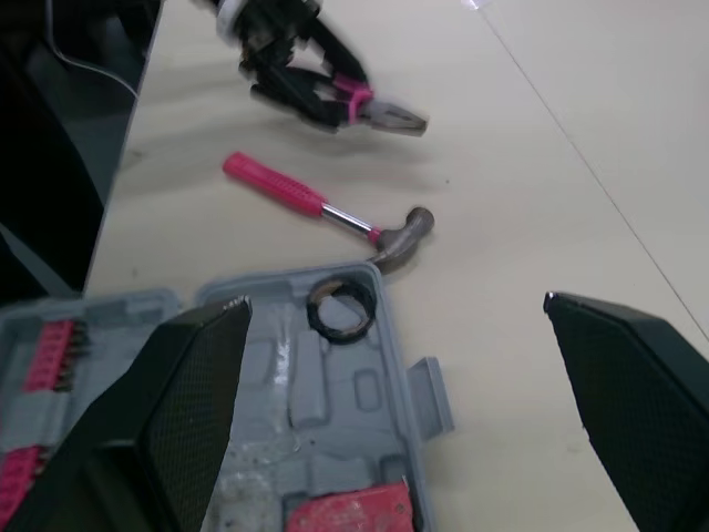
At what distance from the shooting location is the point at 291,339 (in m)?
0.269

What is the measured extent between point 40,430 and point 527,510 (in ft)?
0.852

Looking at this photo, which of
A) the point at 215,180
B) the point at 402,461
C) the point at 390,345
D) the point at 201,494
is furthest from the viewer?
the point at 215,180

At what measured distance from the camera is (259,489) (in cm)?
21.9

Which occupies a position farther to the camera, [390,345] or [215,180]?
[215,180]

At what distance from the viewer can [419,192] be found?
0.350 meters

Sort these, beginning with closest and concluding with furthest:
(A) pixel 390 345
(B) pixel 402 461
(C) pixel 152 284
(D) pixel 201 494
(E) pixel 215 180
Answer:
1. (D) pixel 201 494
2. (B) pixel 402 461
3. (A) pixel 390 345
4. (C) pixel 152 284
5. (E) pixel 215 180

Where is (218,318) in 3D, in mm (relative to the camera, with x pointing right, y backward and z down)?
(-26, -84, 10)

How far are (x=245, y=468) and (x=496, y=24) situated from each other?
547 mm

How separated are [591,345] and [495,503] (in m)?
0.173

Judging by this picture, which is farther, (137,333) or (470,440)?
(137,333)

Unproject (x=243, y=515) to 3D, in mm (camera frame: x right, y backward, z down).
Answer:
(-55, -213, 123)

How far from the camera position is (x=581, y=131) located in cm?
39.2

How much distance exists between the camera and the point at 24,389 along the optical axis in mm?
246

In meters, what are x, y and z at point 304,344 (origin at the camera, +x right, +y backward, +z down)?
(-0.030, -0.262, 0.047)

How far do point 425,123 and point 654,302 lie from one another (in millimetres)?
208

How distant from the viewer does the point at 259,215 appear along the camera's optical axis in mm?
343

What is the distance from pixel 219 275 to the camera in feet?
1.017

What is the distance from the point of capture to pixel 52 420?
23.6 cm

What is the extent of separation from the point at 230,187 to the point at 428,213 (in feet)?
0.544

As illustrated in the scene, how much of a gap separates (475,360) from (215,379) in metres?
0.211

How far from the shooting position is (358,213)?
1.116 ft
